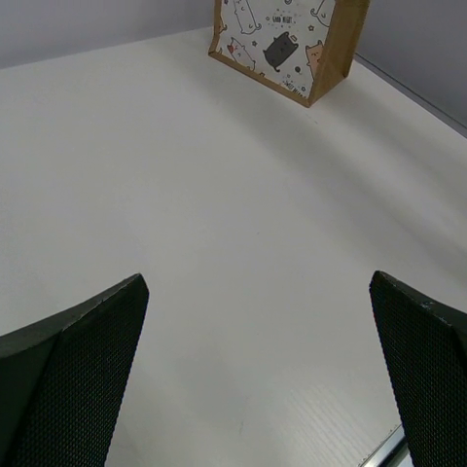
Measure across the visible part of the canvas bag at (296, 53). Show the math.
Physical size ≈ 24.8 cm
Edge pixels: (209, 53), (354, 53)
Size in pixels = 354 - 209 = 145 px
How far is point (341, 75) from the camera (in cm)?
65.7
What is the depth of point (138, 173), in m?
0.477
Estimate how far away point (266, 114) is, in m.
0.588
